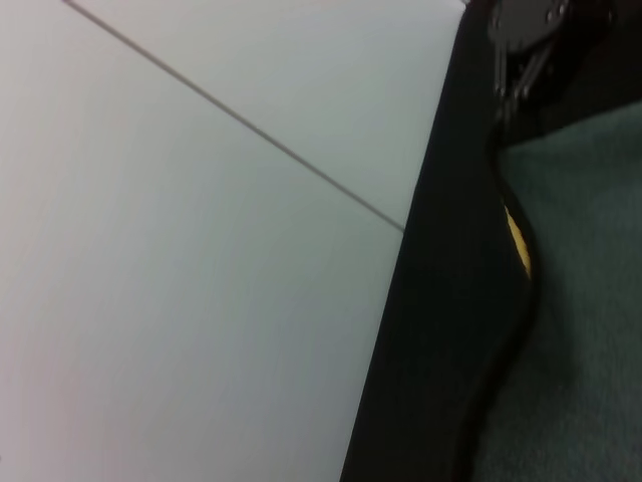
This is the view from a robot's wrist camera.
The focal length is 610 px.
Q: So how far away from us is the point at 453,117 in this picture?
A: The distance between the lens and the point at 453,117 is 58.4 centimeters.
Q: For this image, determine the depth of the point at 164,183.
A: Looking through the camera, the point at 164,183 is about 41.9 centimeters away.
Q: I'd like the distance from the camera to the point at 207,278.
A: The range from the camera to the point at 207,278 is 40.8 centimeters.
Q: how much deeper in the frame is the point at 377,64 than the point at 75,34
A: Along the optical axis, the point at 377,64 is offset behind the point at 75,34 by 17.5 centimeters.
Q: Say how far the point at 164,183 is from the point at 207,278.
A: The distance of the point at 164,183 from the point at 207,278 is about 7.3 centimeters.
Q: Please estimate how far the point at 377,64 lies from the point at 264,420.
A: The distance separating the point at 377,64 and the point at 264,420 is roughly 37.1 centimeters.
